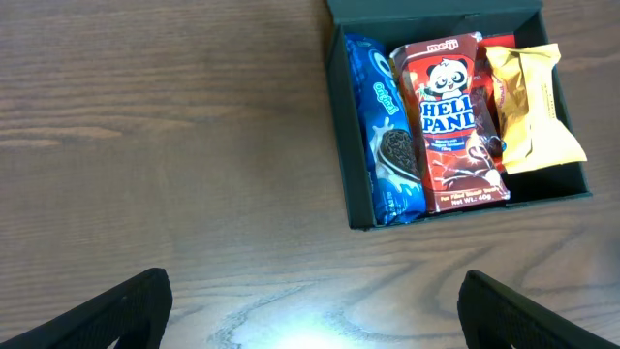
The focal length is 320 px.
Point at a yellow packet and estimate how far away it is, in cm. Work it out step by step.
Location: (543, 145)
Edges: (524, 49), (545, 166)
Span in pixels = sqrt((545 - 524)**2 + (166 - 49)**2) = 119 px
Actual span ~ 10.5 cm
Depth = focal length * actual span / span in pixels = 320 * 10.5 / 119 = 28.2 cm
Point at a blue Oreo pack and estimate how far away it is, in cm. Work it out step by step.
Location: (399, 203)
Edges: (361, 131), (408, 123)
Span in pixels = sqrt((408 - 361)**2 + (131 - 123)**2) = 48 px
Actual span ~ 3.8 cm
Depth = focal length * actual span / span in pixels = 320 * 3.8 / 48 = 25.3 cm
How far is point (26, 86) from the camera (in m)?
0.320
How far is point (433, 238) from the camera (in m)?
0.332
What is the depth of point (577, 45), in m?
0.383
